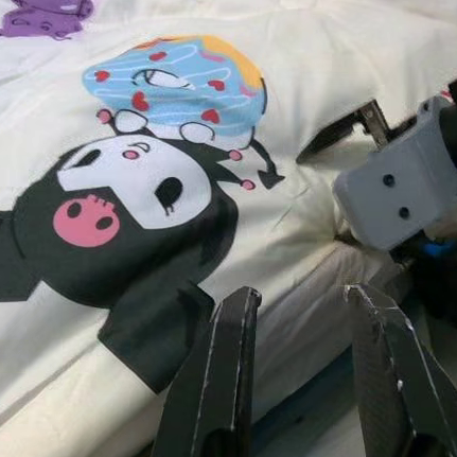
For my lab report, what is the width of the pink nose @ x=86, y=222? -> Maybe 3.5 cm.
How far from the camera would you say the pink nose @ x=86, y=222 is? -> Roughly 25.5 cm from the viewpoint.
